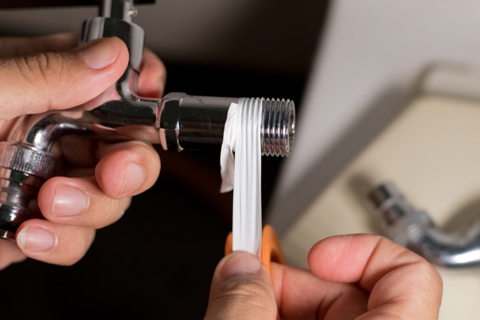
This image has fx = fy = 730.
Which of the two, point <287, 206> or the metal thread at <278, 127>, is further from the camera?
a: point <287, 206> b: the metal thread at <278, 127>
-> a
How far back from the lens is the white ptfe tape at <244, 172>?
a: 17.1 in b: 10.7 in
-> b
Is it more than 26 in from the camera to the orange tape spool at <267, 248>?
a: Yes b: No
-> b
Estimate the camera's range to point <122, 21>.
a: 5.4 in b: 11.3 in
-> b
